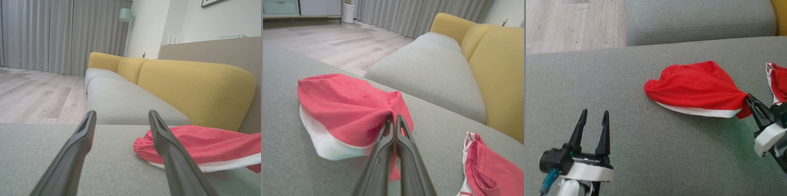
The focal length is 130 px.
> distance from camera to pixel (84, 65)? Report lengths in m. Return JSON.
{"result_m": 3.41}
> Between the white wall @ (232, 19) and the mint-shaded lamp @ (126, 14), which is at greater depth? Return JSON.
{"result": "mint-shaded lamp"}
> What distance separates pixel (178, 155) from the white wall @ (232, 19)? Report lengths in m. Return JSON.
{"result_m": 1.69}
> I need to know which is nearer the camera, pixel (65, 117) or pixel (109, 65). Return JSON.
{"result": "pixel (65, 117)"}
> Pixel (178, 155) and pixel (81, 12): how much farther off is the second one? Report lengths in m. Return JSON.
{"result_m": 3.00}
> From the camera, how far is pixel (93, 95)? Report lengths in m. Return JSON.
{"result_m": 0.94}
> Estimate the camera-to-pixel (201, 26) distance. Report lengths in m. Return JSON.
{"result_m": 1.60}
